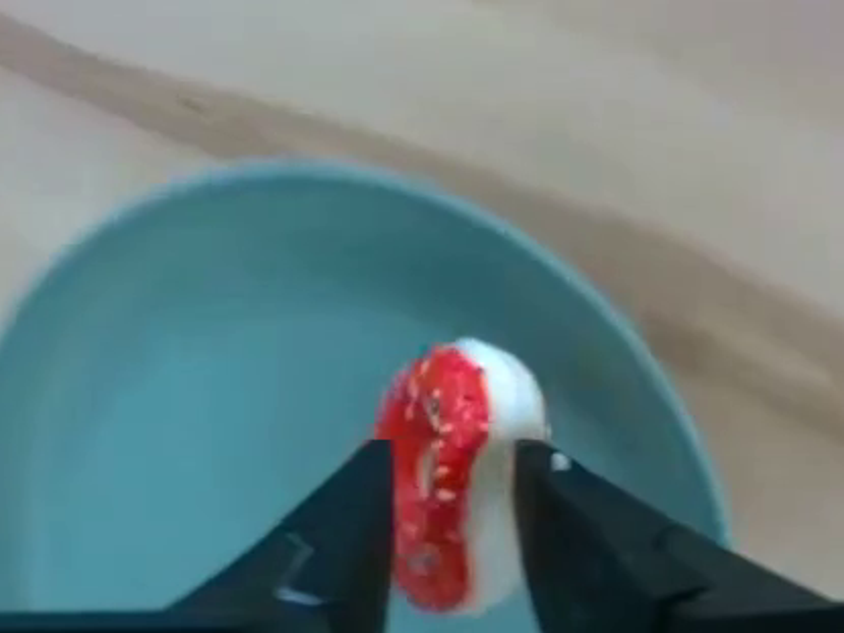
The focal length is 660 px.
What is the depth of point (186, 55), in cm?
16.2
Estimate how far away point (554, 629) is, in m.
0.086
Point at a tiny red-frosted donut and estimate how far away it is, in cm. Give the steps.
Location: (444, 479)
Opposite edges: (453, 343), (483, 610)
Apparent span = √((483 − 453)² + (610 − 343)²) = 269 px
Real span ≈ 4.5 cm
Distance = focal length × real span / apparent span = 660 × 4.5 / 269 = 11.0 cm
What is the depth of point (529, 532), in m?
0.094
